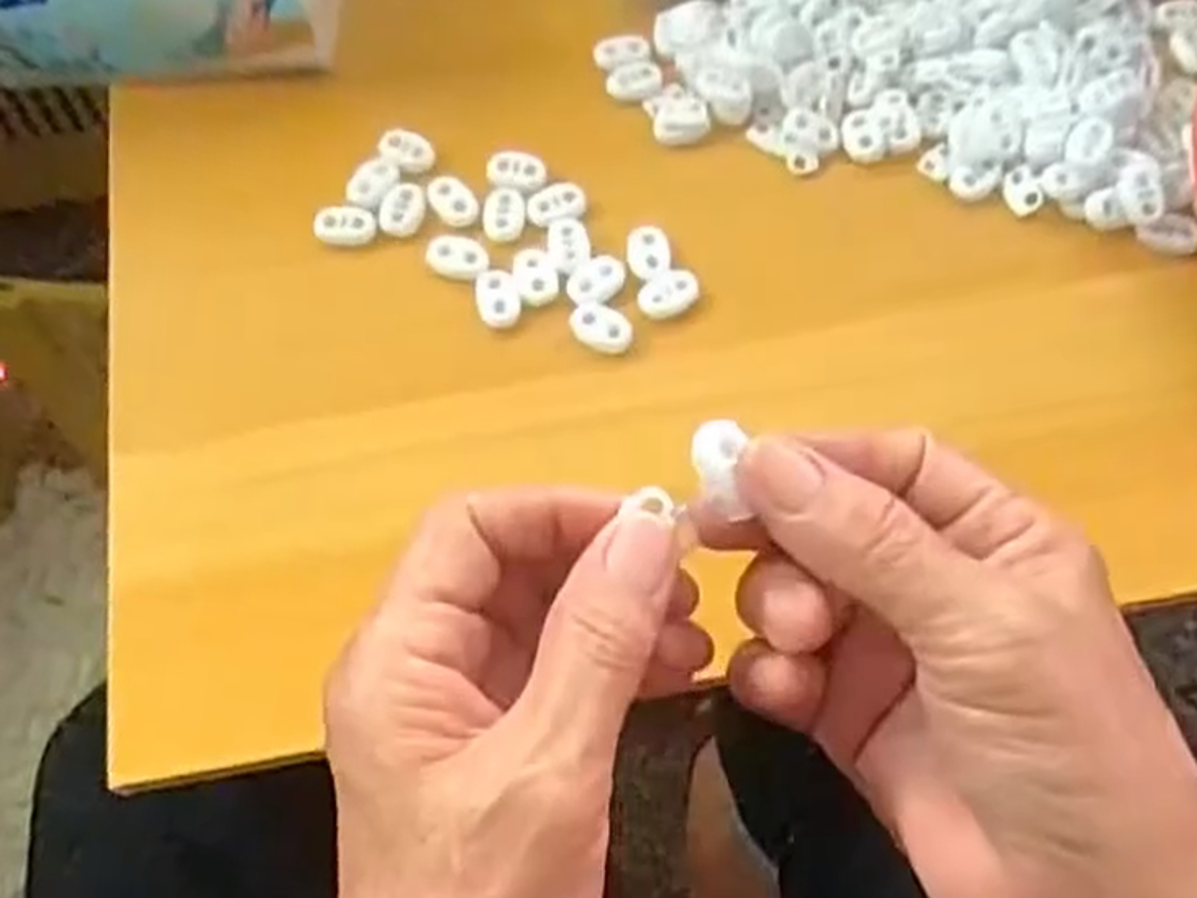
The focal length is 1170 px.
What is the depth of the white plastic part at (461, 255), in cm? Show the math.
Opposite edges: (425, 257), (489, 257)
True span ≈ 2.4 cm
Apparent span = 489 - 425 = 64 px
Depth = focal length × true span / apparent span = 1170 × 2.4 / 64 = 43.9 cm
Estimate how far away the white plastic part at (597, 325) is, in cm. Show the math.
Opposite edges: (570, 328), (633, 328)
True span ≈ 2.2 cm
Apparent span = 633 - 570 = 63 px
Depth = focal length × true span / apparent span = 1170 × 2.2 / 63 = 40.9 cm
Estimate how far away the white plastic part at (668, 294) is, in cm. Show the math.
Opposite edges: (637, 294), (700, 294)
True span ≈ 2.3 cm
Apparent span = 700 - 637 = 63 px
Depth = focal length × true span / apparent span = 1170 × 2.3 / 63 = 42.7 cm
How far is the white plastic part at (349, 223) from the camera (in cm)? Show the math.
Opposite edges: (312, 226), (377, 226)
True span ≈ 2.4 cm
Apparent span = 377 - 312 = 65 px
Depth = focal length × true span / apparent span = 1170 × 2.4 / 65 = 43.2 cm
